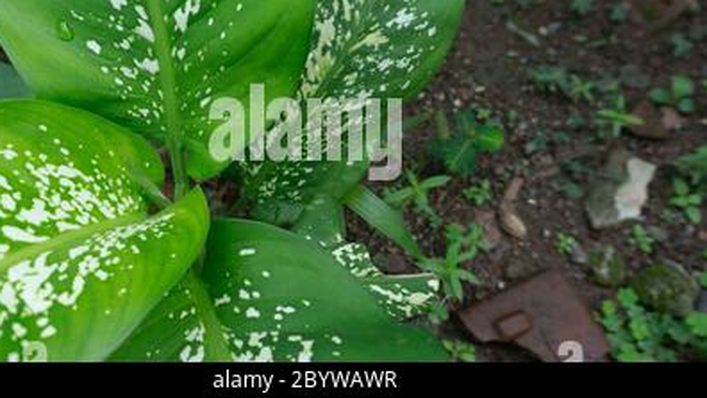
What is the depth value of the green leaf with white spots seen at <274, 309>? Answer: 62.4 centimetres from the camera.
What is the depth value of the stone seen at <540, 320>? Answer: 93.3 centimetres from the camera.
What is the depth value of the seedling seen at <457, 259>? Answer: 90.6 centimetres from the camera.
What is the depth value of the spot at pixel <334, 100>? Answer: 74.9 centimetres from the camera.
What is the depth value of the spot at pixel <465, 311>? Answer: 93.0 centimetres from the camera.
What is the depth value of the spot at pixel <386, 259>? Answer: 94.7 centimetres from the camera.
